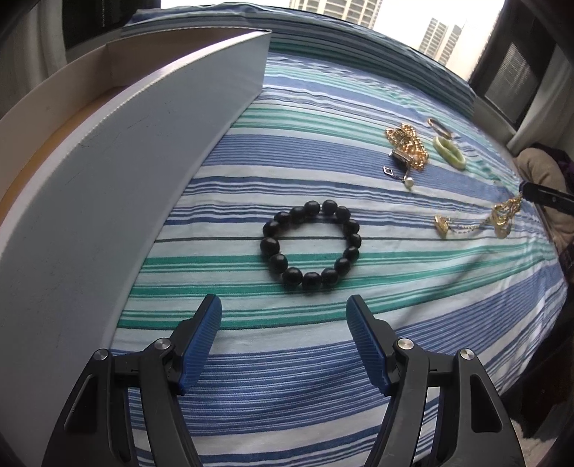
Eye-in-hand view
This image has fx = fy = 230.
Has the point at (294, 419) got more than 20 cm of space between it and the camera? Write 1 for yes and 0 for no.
0

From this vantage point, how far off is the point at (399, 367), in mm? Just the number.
65

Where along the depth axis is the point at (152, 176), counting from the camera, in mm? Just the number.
117

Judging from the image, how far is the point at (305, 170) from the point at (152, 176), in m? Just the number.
0.134

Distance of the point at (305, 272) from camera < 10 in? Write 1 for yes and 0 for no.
1

